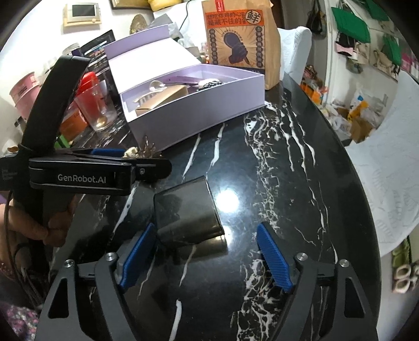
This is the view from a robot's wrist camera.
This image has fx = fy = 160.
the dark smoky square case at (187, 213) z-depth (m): 0.119
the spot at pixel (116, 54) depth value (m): 0.338
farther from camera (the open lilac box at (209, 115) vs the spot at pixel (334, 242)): open lilac box at (209, 115)
